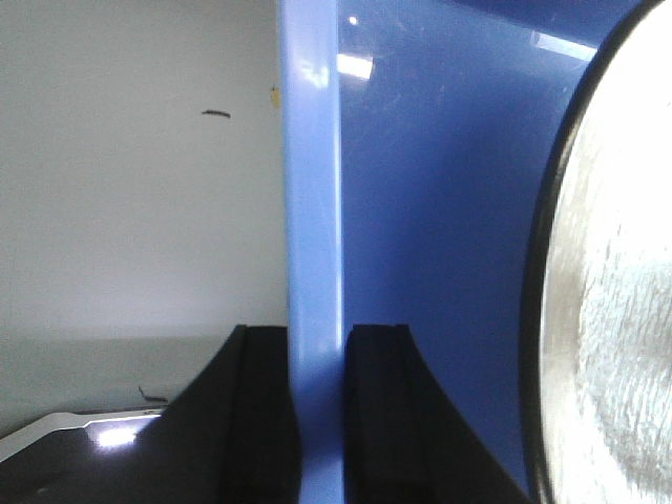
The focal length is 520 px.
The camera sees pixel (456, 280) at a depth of 19.7 centimetres.
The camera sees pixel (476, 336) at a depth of 19.7 centimetres.
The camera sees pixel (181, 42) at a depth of 101.4 centimetres.
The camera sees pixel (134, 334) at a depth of 104.3 centimetres.
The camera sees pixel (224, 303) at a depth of 110.3 centimetres.
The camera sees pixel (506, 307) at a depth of 20.4 centimetres.
